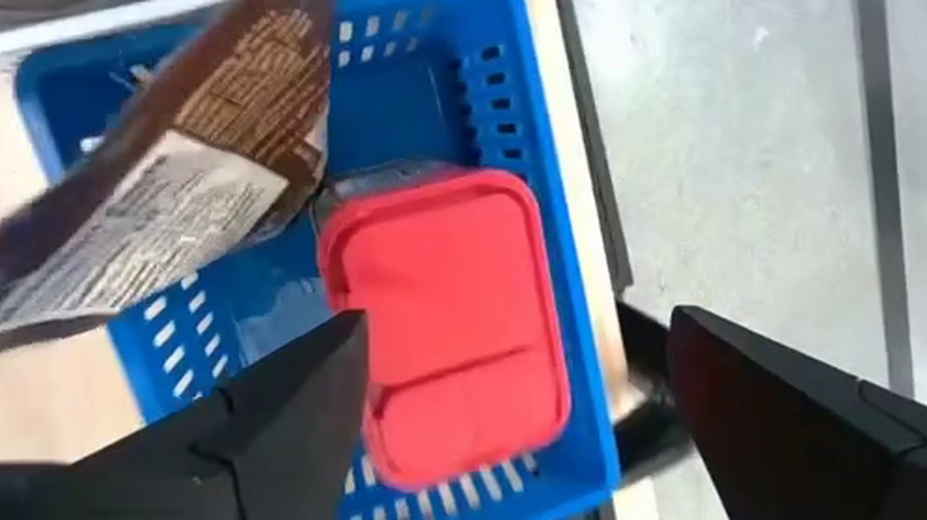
Operator: if the hand moves 70mm straight ahead, does it still fall short of the blue bin at [435, 84]
a) Yes b) No
Robot: a
Operator: In the wrist cam, what up/down offset separates the end effector's pointing axis from the blue bin at [435, 84]?
a) 32mm up b) 32mm down
Robot: a
Operator: How far the fingers are from the red-lidded container at [431, 243]?
a) 30mm b) 55mm c) 188mm d) 102mm
Robot: a
Operator: Looking at the image, does the blue bin at [435, 84] sit to the right of the end effector?
a) Yes b) No
Robot: b
